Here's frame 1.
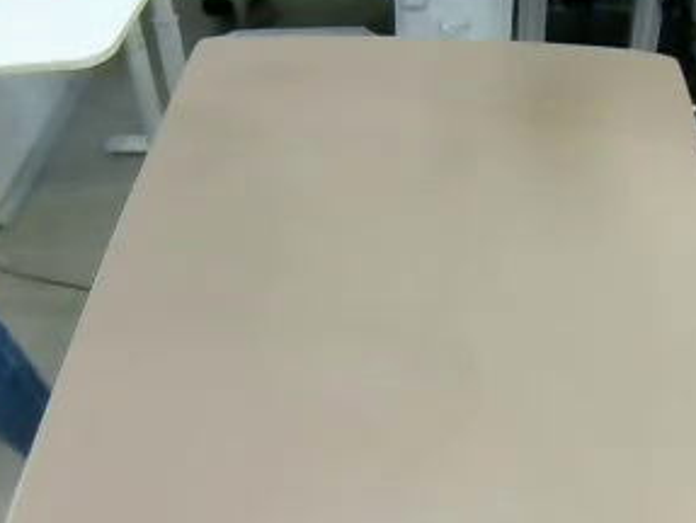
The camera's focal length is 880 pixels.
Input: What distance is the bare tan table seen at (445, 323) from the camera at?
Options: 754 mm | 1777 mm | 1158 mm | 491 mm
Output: 754 mm
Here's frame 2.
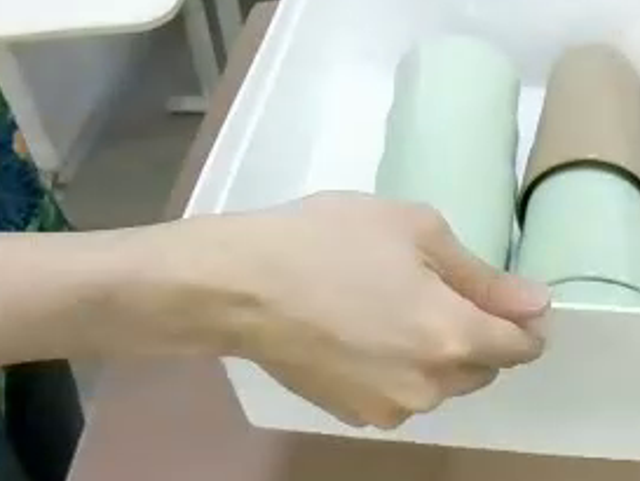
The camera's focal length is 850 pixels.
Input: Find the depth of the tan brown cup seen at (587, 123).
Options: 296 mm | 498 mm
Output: 498 mm
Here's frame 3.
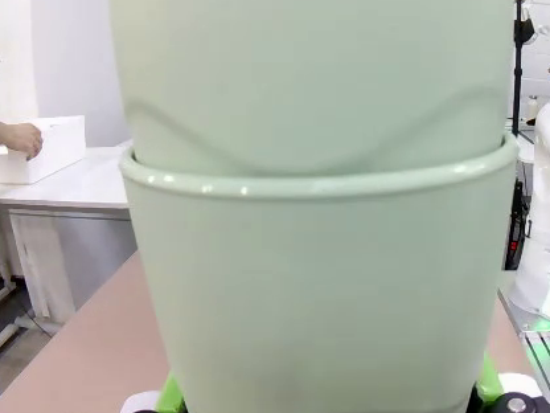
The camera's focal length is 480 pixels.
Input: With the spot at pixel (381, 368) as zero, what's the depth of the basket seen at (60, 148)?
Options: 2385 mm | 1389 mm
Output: 1389 mm
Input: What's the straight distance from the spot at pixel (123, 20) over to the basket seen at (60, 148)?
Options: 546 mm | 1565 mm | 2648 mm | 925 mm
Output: 1565 mm
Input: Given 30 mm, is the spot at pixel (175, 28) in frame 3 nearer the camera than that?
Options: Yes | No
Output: No
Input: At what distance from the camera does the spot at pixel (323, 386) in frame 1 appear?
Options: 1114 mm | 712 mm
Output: 712 mm
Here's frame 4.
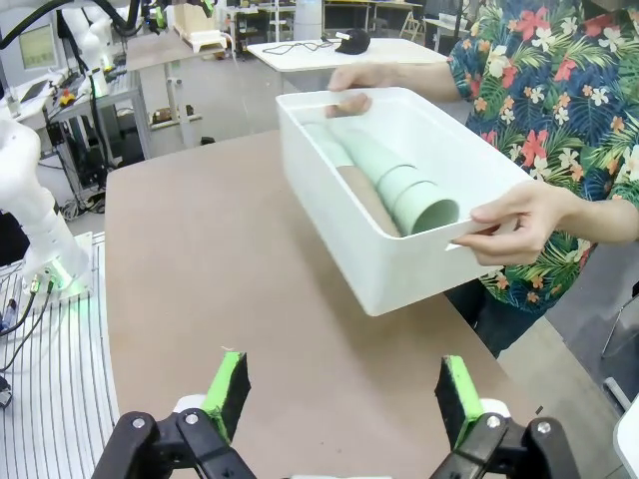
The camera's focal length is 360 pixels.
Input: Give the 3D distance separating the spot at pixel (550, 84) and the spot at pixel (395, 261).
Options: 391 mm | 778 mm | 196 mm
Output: 391 mm
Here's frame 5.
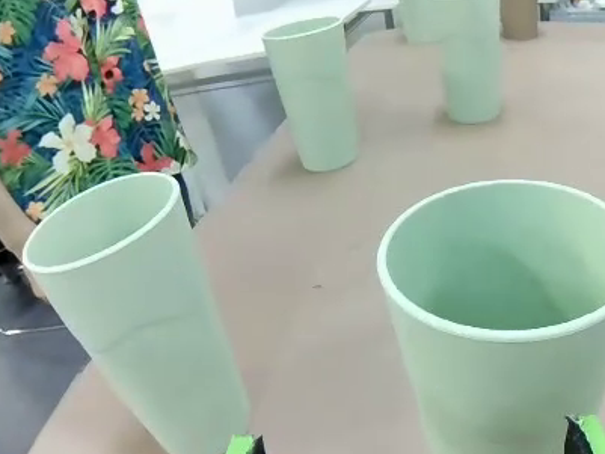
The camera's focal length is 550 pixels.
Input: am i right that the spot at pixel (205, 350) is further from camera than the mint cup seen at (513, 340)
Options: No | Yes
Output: Yes
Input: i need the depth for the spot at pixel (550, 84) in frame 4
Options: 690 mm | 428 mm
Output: 428 mm
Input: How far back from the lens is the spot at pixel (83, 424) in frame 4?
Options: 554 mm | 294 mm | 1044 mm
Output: 554 mm
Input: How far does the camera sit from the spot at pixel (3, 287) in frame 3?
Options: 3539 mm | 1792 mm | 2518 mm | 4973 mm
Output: 2518 mm
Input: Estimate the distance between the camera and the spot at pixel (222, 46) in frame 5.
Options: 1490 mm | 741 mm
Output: 1490 mm
